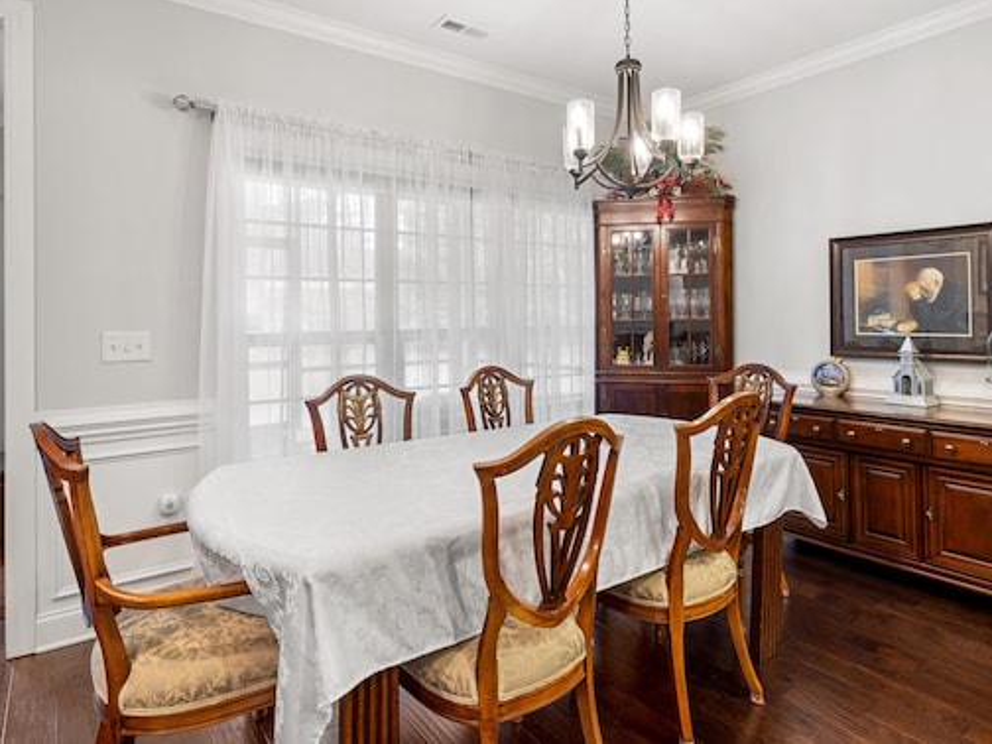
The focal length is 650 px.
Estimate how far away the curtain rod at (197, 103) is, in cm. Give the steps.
Edges: (171, 100), (217, 109)
True size ≈ 21.7 cm
Size in the image = √((217 − 171)² + (109 − 100)²) = 47 px
Distance from the camera = focal length × true size / size in the image = 650 × 21.7 / 47 = 300.1 cm
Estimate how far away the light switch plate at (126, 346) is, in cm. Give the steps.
Edges: (101, 346), (151, 346)
True size ≈ 22.2 cm
Size in the image = 151 − 101 = 50 px
Distance from the camera = focal length × true size / size in the image = 650 × 22.2 / 50 = 288.6 cm
